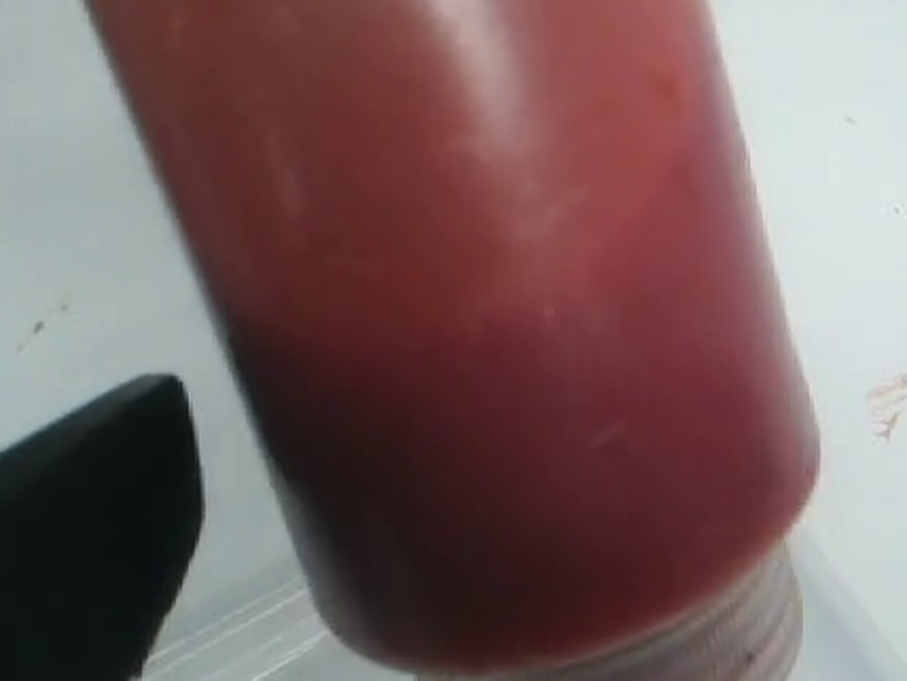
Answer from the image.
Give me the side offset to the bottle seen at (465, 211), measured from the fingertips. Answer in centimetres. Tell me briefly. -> About 1.2 cm left.
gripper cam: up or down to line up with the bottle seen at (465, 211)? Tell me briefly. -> Up.
